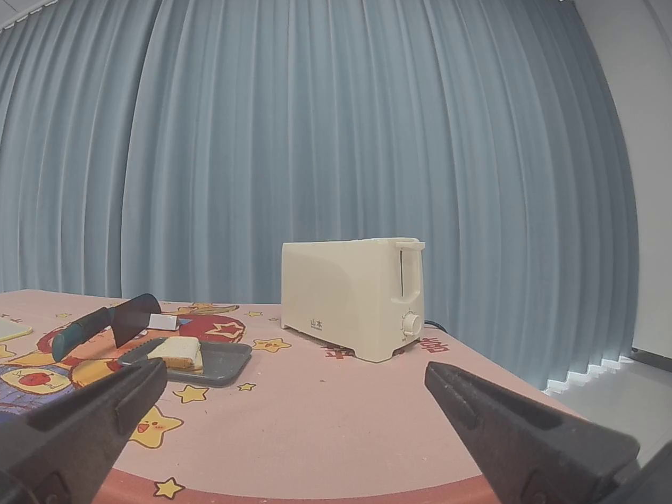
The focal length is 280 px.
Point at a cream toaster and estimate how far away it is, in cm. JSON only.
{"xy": [352, 297], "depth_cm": 35.5}
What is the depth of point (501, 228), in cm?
115.5
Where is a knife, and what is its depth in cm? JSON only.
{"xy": [103, 324], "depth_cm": 31.3}
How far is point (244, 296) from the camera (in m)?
1.187
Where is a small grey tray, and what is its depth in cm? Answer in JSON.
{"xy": [223, 362], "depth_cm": 32.3}
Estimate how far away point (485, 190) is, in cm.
116.5
